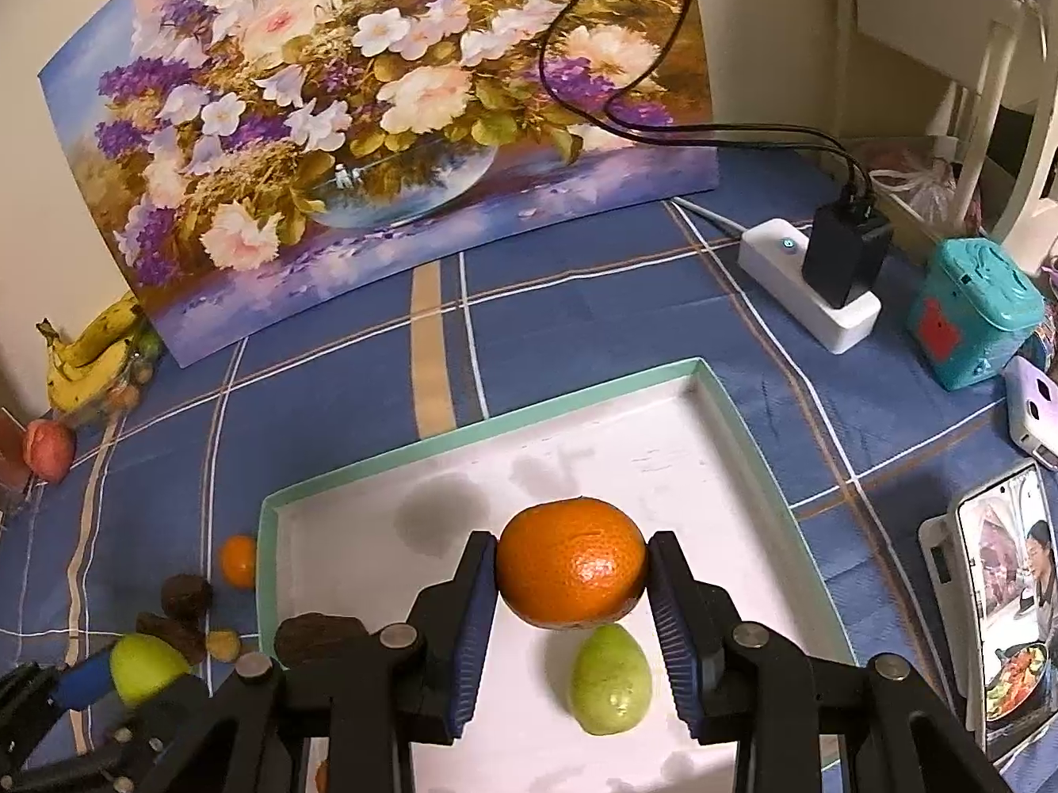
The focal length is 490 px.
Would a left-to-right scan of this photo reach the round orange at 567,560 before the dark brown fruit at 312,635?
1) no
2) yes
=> 1)
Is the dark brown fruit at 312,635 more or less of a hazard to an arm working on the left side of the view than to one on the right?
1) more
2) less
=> 1)
